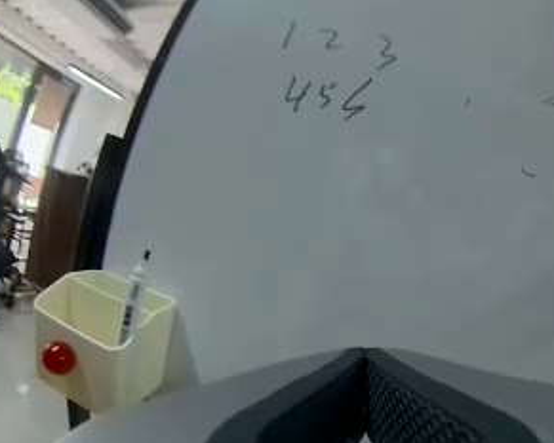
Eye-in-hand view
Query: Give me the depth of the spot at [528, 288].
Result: Roughly 10 in from the viewpoint.
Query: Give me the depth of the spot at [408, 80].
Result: Roughly 12 in from the viewpoint.
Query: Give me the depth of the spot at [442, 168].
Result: Roughly 12 in from the viewpoint.
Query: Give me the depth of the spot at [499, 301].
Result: Roughly 11 in from the viewpoint.
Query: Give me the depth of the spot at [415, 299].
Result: Roughly 11 in from the viewpoint.
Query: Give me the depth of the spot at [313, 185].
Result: Roughly 13 in from the viewpoint.
